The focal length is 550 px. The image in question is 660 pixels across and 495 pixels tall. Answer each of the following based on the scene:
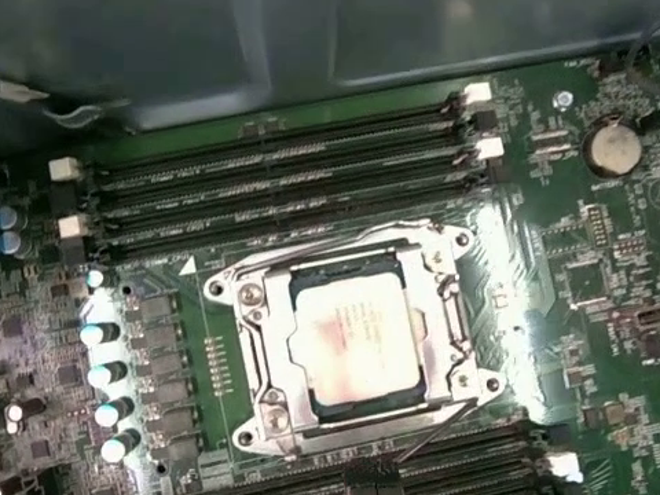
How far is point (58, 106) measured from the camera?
0.18m

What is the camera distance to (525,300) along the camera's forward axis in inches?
8.15

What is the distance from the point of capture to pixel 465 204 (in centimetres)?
21.0

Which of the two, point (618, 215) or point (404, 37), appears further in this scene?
point (618, 215)

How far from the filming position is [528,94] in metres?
0.22

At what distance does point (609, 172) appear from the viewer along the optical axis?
208mm

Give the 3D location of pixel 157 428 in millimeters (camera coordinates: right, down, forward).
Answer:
(-62, 65, 195)

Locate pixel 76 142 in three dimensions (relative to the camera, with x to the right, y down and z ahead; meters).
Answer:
(-0.093, -0.039, 0.204)

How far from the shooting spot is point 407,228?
0.674 ft

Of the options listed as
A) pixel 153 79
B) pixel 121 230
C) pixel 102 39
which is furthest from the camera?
pixel 121 230

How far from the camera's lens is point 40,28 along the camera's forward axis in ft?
0.46

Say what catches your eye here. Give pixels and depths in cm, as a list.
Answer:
- socket [358,332]: 19.5 cm

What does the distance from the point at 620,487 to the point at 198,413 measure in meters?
0.16

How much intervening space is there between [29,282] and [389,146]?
142 mm

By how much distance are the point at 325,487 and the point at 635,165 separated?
0.17 metres

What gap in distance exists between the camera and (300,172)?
0.21m

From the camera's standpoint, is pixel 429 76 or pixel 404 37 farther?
pixel 429 76

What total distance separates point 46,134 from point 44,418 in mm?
101
